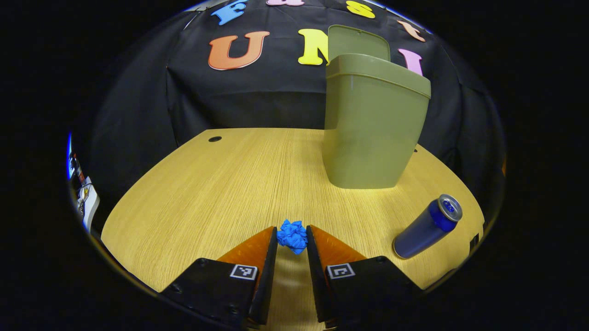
[request] Is the crumpled paper at x=292, y=235 less than 0.2 m from the camera?
[reply] yes
[request] Is the counter at x=221, y=184 less than 0.55 m from the camera?
[reply] yes
[request] Is the spot at x=241, y=220 less than 0.15 m from the camera?
[reply] no
[request] Is the bin at x=371, y=124 less than 0.1 m from the camera?
[reply] no
[request] Is the spot at x=187, y=200 less than 0.34 m from the camera?
[reply] yes
